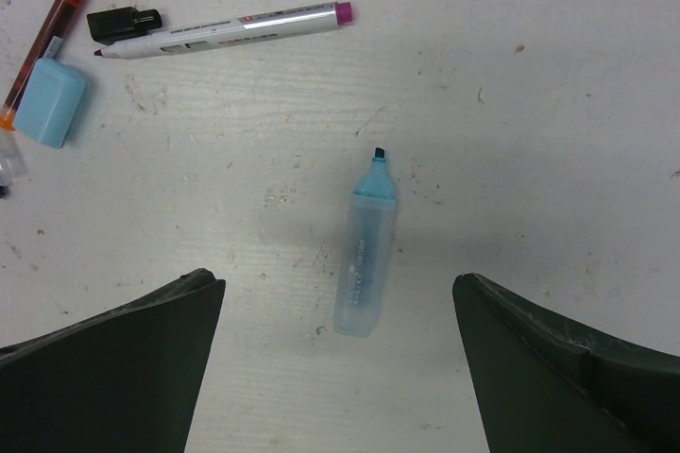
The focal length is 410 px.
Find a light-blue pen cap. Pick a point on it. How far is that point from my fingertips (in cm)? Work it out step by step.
Where the fingertips would meet: pixel (336, 276), depth ≈ 14.9 cm
Light-blue pen cap: pixel (57, 82), depth ≈ 20.1 cm
Ahead = object depth − fingertip depth = 20.1 − 14.9 = 5.2 cm
Right of the fingertips ≈ -14.0 cm
Down from the fingertips ≈ -8.9 cm
Distance = √(ahead² + right² + down²) = √(5.2² + (-14.0)² + (-8.9)²) = 17.4 cm
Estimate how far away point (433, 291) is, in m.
0.23
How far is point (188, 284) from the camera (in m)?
0.12
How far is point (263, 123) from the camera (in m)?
0.22
